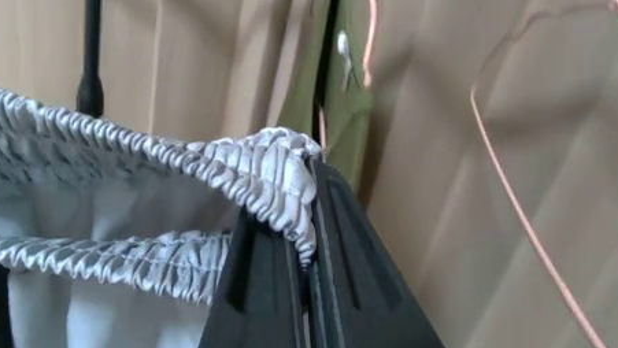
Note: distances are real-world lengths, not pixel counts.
distance pixel (398, 184) to pixel (395, 97): 11.9 cm
farther one between pixel (469, 293) and pixel (555, 136): pixel (469, 293)
front-most of pixel (533, 32), pixel (398, 184): pixel (533, 32)
pixel (499, 318) distance to camera: 63.8 cm
depth reading for pixel (463, 287): 64.1 cm
Euclidean pixel (533, 32)–pixel (499, 318): 37.8 cm
